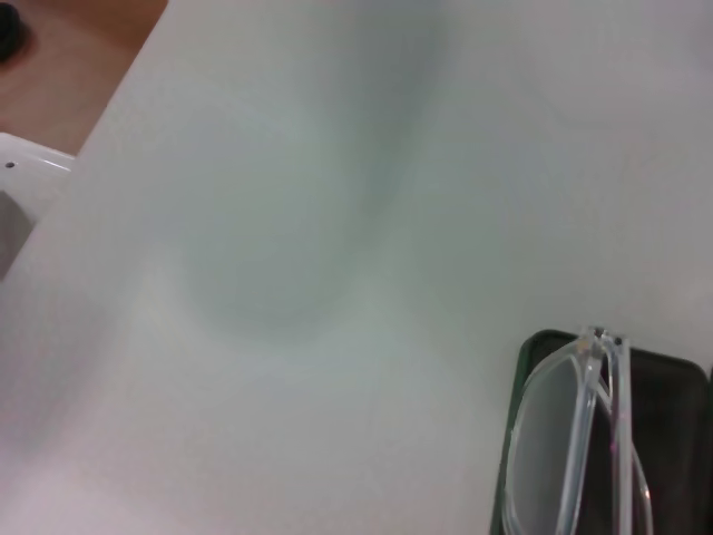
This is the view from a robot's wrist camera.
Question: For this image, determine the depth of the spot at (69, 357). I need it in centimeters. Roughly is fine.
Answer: Estimated at 25 cm.

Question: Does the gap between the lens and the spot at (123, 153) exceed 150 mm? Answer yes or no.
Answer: yes

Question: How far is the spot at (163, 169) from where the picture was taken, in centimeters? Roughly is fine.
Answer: It's roughly 27 cm from the lens.

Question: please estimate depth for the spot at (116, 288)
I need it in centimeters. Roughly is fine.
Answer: Approximately 26 cm.

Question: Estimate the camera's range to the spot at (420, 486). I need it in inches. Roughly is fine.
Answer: Depth: 10 in.

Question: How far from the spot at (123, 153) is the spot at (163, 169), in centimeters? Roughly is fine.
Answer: Just about 2 cm.

